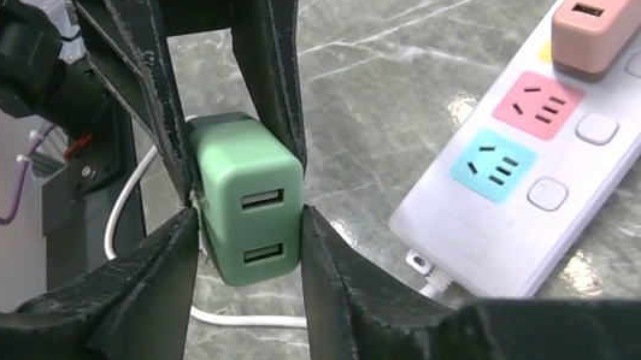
Input: Suppose a lens blur is added that grows stronger with distance from the camera. Which of the free pink socket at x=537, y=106 or the green USB charger plug would be more blurred?
Output: The free pink socket.
Input: If the green USB charger plug is nudged a bit to the right in the camera view, does the horizontal gap between it and the free pink socket shrink?
Output: Yes.
Input: Flicking between left and right images of a stereo camera here, which would appear to jump more: the green USB charger plug or the free pink socket?
Output: The green USB charger plug.
Input: Suppose I mirror this picture across its vertical axis. Would the free pink socket then appear on the right or left?
Output: Left.
